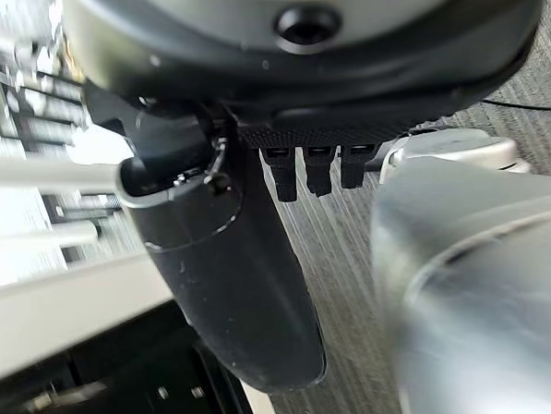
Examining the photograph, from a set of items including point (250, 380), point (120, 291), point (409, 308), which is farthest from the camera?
point (120, 291)

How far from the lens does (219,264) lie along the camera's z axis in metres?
0.063

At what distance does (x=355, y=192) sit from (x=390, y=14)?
61.4 centimetres

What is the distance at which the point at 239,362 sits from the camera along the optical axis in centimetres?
8.0

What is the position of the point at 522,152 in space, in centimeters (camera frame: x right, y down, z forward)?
(45.7, -10.1, 50.8)

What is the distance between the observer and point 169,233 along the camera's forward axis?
0.189ft

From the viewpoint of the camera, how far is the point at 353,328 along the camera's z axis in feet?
2.098

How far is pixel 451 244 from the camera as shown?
134 millimetres

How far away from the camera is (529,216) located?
4.93 inches

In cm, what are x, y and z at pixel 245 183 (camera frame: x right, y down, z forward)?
(-0.7, -0.5, 6.2)

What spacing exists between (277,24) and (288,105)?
0.048ft

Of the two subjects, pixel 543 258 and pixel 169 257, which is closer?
pixel 169 257

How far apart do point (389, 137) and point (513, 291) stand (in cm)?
8.0

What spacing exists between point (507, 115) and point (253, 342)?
65.0 cm

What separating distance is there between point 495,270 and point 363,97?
10.5 cm

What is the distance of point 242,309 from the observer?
7.1 centimetres

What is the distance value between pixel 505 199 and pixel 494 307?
0.083 m

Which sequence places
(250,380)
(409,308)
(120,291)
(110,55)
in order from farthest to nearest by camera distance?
(120,291) → (409,308) → (250,380) → (110,55)

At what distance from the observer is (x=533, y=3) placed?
0.041 meters

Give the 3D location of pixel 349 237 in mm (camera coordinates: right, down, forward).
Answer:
(171, 72, 638)

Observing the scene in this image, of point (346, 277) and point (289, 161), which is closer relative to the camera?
point (289, 161)

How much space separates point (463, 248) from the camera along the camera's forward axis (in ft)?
0.421

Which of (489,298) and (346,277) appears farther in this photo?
(346,277)
